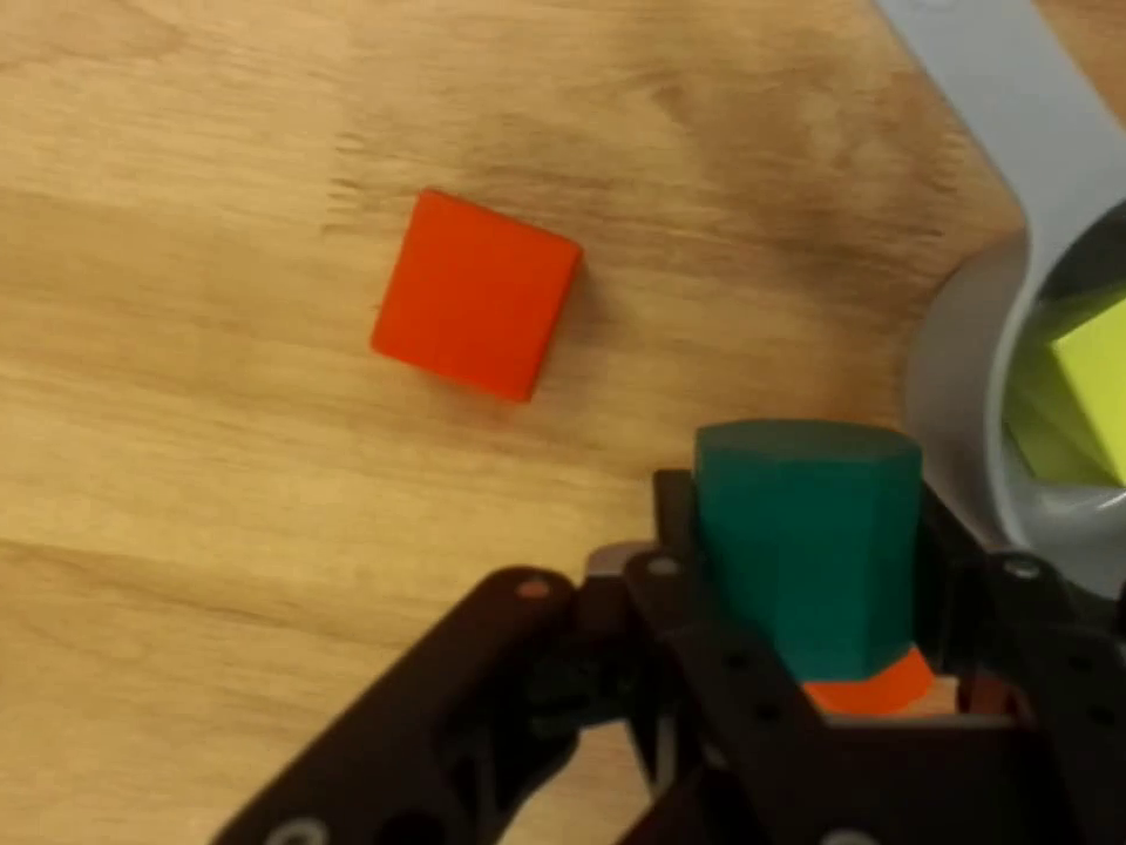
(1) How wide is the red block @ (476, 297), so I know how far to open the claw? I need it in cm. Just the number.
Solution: 3.2
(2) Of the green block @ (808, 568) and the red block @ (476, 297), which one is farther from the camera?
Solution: red block
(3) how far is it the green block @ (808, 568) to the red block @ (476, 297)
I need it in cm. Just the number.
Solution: 7.9
